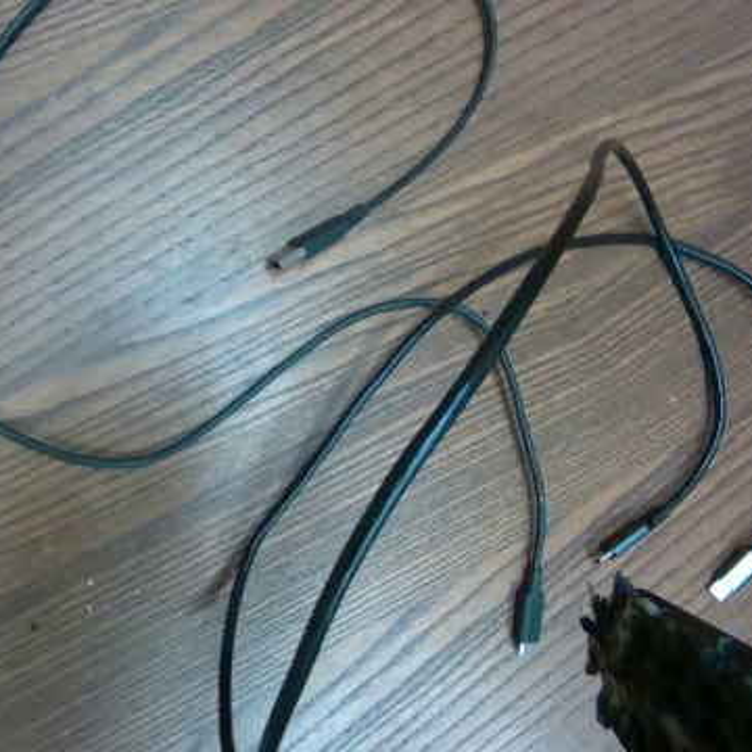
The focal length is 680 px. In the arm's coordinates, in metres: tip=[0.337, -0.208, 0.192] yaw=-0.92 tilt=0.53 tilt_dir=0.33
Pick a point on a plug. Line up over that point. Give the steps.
Plug: at (740, 569)
Where the gripper would land: (196, 477)
Error right in the image ≈ 0.265 m
Error up in the image ≈ -0.047 m
Image right, in the arm's axes = (cos(yaw), sin(yaw)) = (cos(-0.92), sin(-0.92)) = (0.606, -0.796)
Image up, in the arm's axes = (-sin(yaw), cos(yaw)) = (0.796, 0.606)
Move = error right * image right + error up * image up = 0.265 * (0.606, -0.796) + (-0.047) * (0.796, 0.606) = (0.123, -0.239) m
New position = tip + move = (0.337, -0.208) + (0.123, -0.239) = (0.460, -0.447) m
Length of the move = sqrt(0.123^2 + (-0.239)^2) = 0.269 m
Already lined up (within 0.02 m)? 0.269 >= 0.02, so no
